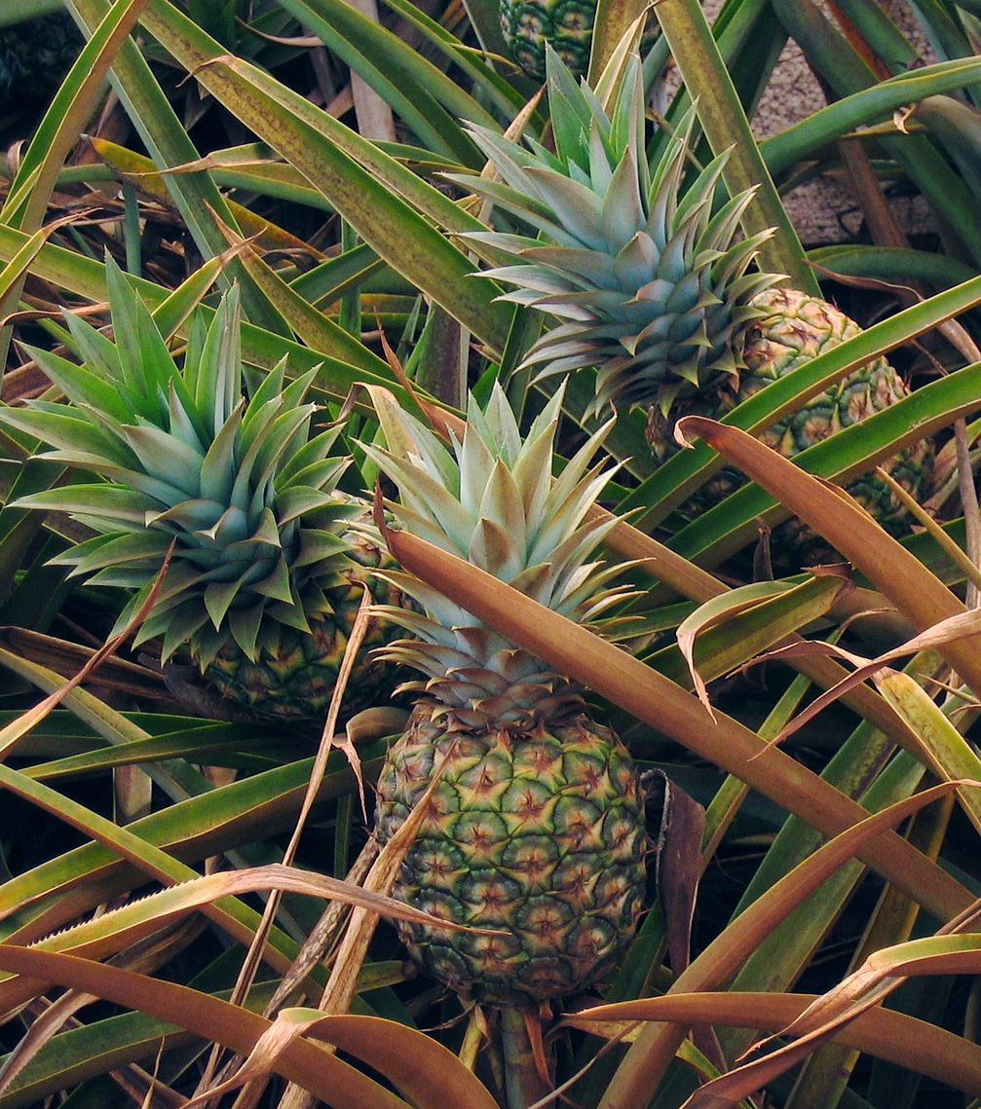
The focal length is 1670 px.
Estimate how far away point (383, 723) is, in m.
0.849
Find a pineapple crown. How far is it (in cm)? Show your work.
Pixel: (622, 247)
Edges: (549, 51), (696, 390)
Size in the image = √((696 − 549)² + (390 − 51)²) = 369 px
Actual size ≈ 19.8 cm
Distance = focal length × actual size / size in the image = 1670 × 19.8 / 369 = 89.6 cm
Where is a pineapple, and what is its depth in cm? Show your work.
Pixel: (508, 725)
Edges: (494, 392), (529, 1000)
Size in the image = √((529 − 494)² + (1000 − 392)²) = 609 px
Actual size ≈ 27.7 cm
Distance = focal length × actual size / size in the image = 1670 × 27.7 / 609 = 76.0 cm
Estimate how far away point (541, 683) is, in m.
0.777
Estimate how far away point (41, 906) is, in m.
0.793
